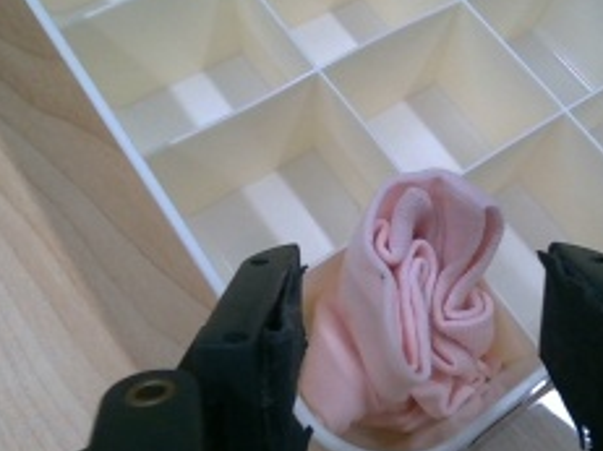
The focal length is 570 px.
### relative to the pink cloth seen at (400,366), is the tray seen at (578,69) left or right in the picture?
Right

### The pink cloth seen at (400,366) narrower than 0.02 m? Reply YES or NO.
NO

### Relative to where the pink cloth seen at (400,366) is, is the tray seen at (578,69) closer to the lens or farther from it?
Farther

